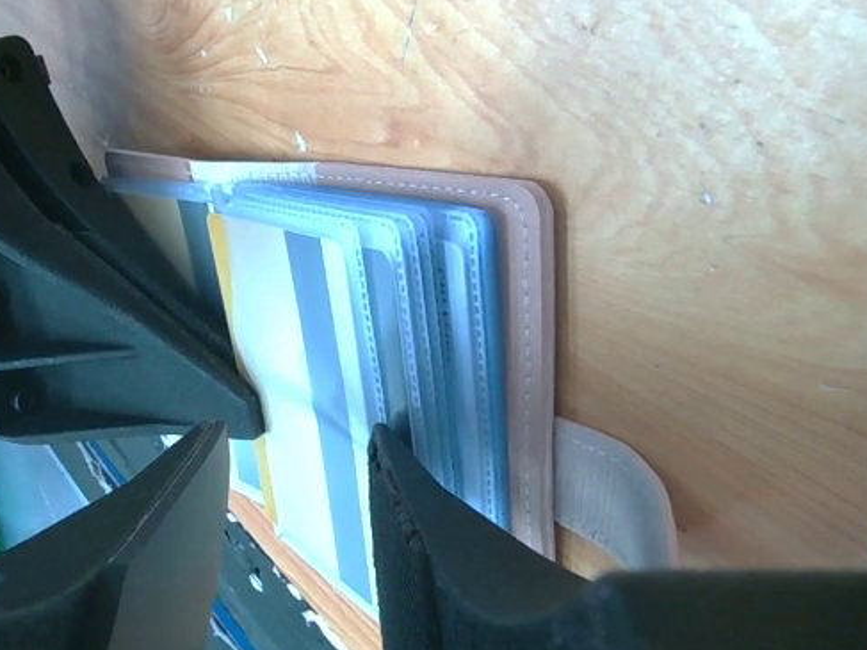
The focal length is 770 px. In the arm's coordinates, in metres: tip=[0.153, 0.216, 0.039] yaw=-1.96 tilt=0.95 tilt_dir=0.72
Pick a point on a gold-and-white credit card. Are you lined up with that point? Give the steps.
Gold-and-white credit card: pixel (298, 333)
Going straight down, the gripper lands at: (354, 410)
Error right in the image ≈ -0.018 m
Error up in the image ≈ 0.011 m
Image right, in the arm's axes = (cos(yaw), sin(yaw)) = (cos(-1.96), sin(-1.96)) = (-0.379, -0.925)
Image up, in the arm's axes = (-sin(yaw), cos(yaw)) = (0.925, -0.379)
Move = error right × image right + error up × image up = -0.018 × (-0.379, -0.925) + 0.011 × (0.925, -0.379) = (0.017, 0.012) m
Goal = tip + move = (0.153, 0.216) + (0.017, 0.012) = (0.170, 0.228) m
Distance to move = √(0.017² + 0.012²) = 0.021 m
Lined up (within 0.02 m)? 0.021 ≥ 0.02, so no
